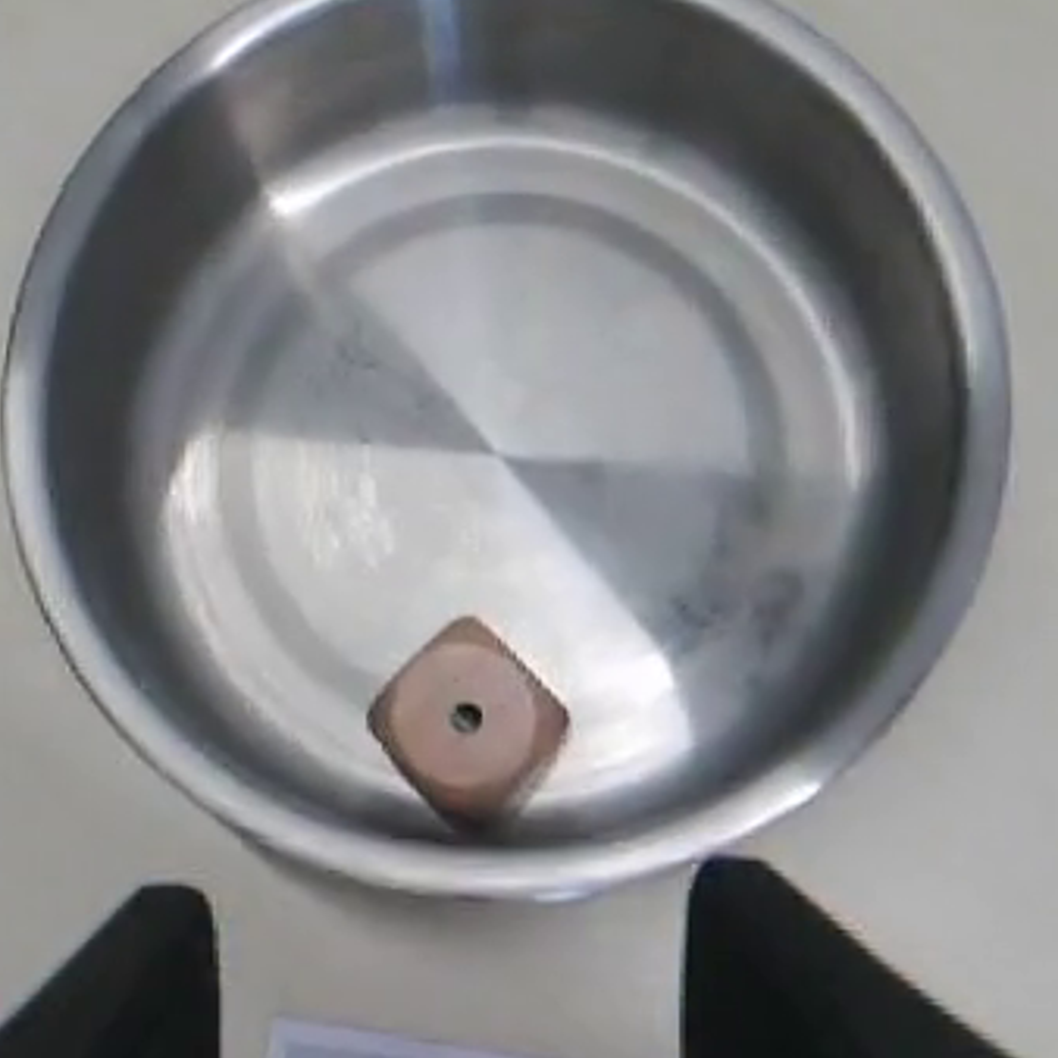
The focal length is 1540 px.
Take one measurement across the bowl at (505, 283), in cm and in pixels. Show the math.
True span ≈ 17.7 cm
Edge pixels: (4, 419), (1006, 419)
Apparent span = 1006 − 4 = 1002 px
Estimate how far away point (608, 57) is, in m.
0.312
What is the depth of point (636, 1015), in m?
0.293
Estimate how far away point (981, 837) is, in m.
0.294
